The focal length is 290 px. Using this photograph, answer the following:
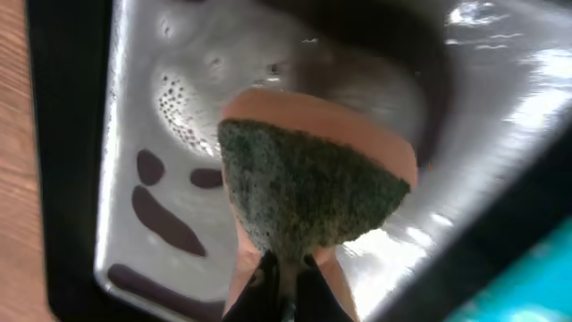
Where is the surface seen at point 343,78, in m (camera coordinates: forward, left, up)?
(0.112, -0.022, 0.032)

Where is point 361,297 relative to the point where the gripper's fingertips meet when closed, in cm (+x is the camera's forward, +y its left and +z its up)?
(6.6, -4.2, -4.2)

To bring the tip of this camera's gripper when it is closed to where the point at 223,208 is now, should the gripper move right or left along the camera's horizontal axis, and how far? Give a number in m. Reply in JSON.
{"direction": "left", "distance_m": 0.034}

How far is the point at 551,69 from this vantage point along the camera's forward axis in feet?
0.315

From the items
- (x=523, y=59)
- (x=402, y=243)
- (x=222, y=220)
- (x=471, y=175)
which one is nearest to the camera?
(x=523, y=59)

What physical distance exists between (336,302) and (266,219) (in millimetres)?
33

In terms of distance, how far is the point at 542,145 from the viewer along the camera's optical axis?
0.349ft

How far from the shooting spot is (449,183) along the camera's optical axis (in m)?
0.121

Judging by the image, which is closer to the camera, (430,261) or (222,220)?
(430,261)

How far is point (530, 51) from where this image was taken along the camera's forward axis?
3.73 inches

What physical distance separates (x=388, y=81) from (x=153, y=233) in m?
0.160

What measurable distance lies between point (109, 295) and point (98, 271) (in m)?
0.022

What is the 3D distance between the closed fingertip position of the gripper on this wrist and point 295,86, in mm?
69

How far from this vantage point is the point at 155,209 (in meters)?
0.171

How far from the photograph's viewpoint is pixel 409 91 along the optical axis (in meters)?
0.109

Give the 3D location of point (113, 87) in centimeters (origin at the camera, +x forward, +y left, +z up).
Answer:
(13.8, 8.4, 3.6)

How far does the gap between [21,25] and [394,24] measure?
0.178 m

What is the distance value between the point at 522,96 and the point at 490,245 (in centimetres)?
6.8

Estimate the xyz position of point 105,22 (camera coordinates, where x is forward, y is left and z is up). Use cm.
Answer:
(12.1, 7.6, 5.9)

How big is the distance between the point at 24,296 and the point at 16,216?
0.107m

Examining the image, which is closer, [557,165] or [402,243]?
[557,165]

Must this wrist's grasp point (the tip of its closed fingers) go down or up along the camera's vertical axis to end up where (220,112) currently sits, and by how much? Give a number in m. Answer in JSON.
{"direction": "up", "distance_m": 0.056}

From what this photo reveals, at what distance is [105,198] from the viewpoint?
0.173 m

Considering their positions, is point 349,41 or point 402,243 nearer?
point 349,41

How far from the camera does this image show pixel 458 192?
122 millimetres

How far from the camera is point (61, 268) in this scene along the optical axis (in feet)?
0.587

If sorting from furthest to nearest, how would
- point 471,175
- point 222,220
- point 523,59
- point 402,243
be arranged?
point 222,220 > point 402,243 > point 471,175 > point 523,59
